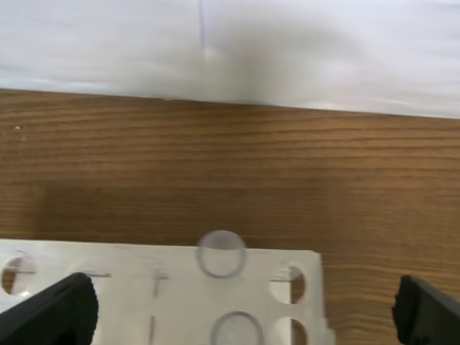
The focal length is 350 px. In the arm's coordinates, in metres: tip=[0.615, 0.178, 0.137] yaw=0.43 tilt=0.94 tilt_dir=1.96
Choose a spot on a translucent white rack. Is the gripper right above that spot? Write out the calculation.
Translucent white rack: at (197, 312)
Where the gripper would land: (236, 315)
Offset right in the image ≈ -0.017 m
Offset up in the image ≈ 0.000 m
Image right, in the arm's axes = (cos(yaw), sin(yaw)) = (cos(0.43), sin(0.43)) = (0.909, 0.417)
Image up, in the arm's axes = (-sin(yaw), cos(yaw)) = (-0.417, 0.909)
Move = offset right × image right + offset up × image up = -0.017 × (0.909, 0.417) + 0.000 × (-0.417, 0.909) = (-0.015, -0.007) m
Goal = tip + move = (0.615, 0.178) + (-0.015, -0.007) = (0.600, 0.171) m
Length of the move = √((-0.015)² + (-0.007)²) = 0.017 m
Lined up (within 0.02 m)? 0.017 < 0.02, so yes
